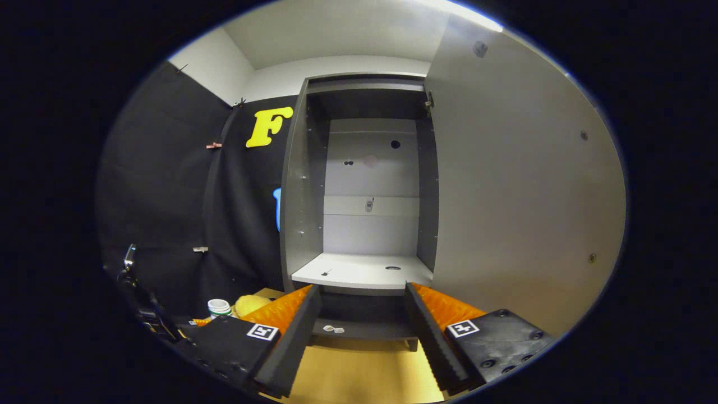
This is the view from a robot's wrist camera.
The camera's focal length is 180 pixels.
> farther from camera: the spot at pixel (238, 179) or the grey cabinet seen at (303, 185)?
the spot at pixel (238, 179)
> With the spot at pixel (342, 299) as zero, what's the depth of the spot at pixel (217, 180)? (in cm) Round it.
19 cm
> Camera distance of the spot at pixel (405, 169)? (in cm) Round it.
68 cm
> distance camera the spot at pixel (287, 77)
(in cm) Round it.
99 cm
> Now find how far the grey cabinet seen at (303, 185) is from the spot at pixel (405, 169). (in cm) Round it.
40 cm
